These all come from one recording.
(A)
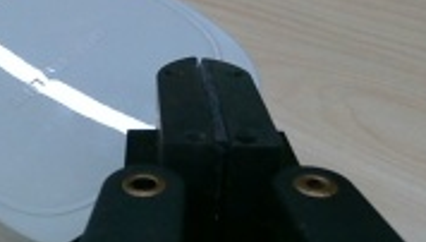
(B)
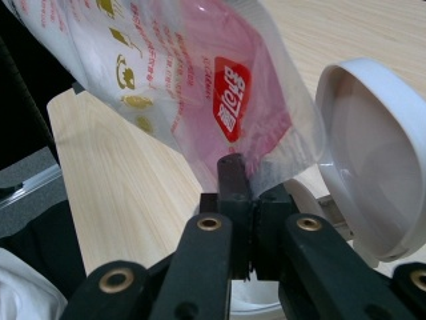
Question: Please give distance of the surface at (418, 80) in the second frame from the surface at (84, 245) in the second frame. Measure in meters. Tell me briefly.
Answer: It's about 0.424 metres.

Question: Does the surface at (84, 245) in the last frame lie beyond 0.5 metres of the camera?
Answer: No.

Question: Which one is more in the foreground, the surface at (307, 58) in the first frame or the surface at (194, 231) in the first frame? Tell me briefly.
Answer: Closer: the surface at (194, 231) in the first frame

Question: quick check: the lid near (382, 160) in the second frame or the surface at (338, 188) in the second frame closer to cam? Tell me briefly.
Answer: The lid near (382, 160) in the second frame is closer.

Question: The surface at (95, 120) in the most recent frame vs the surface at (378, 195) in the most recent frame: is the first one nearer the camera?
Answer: No.

